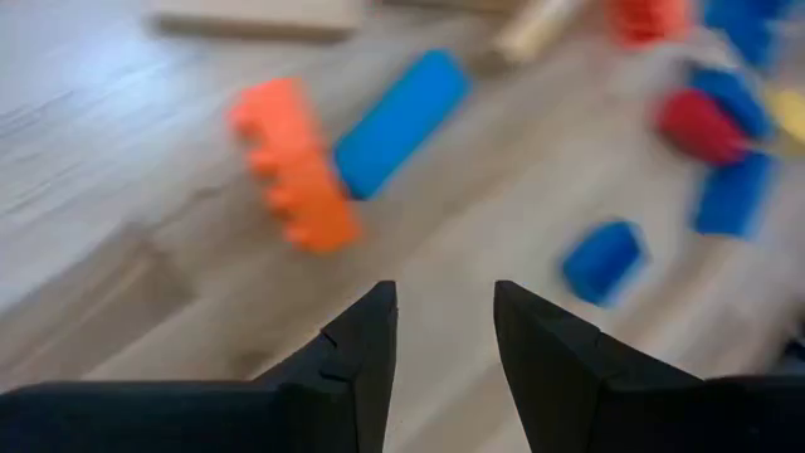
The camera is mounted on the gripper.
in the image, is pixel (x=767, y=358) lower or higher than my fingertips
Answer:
lower
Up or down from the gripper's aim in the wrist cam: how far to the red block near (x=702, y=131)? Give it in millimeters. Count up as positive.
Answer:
26
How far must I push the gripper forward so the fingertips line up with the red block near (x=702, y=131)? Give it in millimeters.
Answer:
180
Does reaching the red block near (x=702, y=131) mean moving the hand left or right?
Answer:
right
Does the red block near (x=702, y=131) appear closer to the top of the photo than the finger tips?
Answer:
yes
